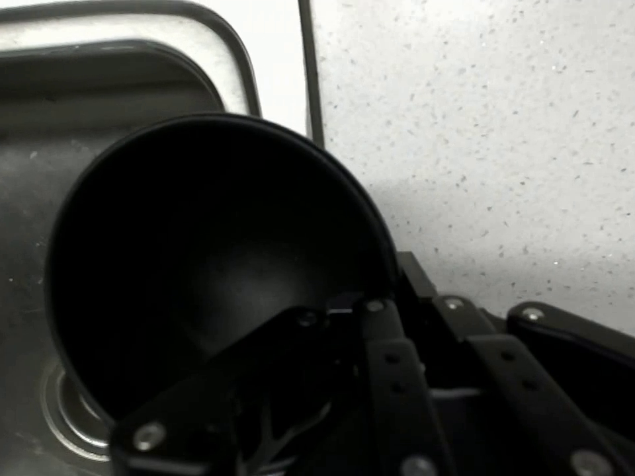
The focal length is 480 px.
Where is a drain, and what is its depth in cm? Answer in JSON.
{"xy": [75, 417], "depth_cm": 46.7}
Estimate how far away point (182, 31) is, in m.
0.26
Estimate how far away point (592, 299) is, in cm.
26.7
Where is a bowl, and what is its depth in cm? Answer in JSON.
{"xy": [201, 219], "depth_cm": 20.1}
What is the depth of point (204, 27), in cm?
25.9
